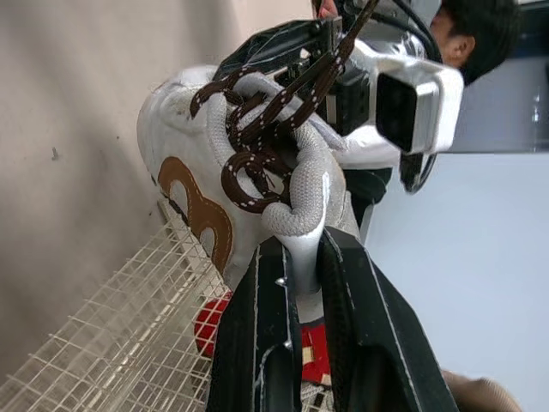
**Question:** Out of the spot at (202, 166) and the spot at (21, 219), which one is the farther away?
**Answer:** the spot at (21, 219)

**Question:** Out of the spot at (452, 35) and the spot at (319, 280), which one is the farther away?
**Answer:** the spot at (452, 35)

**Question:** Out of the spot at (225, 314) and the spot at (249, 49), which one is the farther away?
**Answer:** the spot at (249, 49)

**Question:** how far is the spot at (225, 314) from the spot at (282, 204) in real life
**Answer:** 34 mm

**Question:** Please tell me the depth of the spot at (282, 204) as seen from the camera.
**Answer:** 90 mm

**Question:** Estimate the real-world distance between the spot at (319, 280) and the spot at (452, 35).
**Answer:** 900 mm

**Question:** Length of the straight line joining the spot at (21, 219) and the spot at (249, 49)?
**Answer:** 171 mm

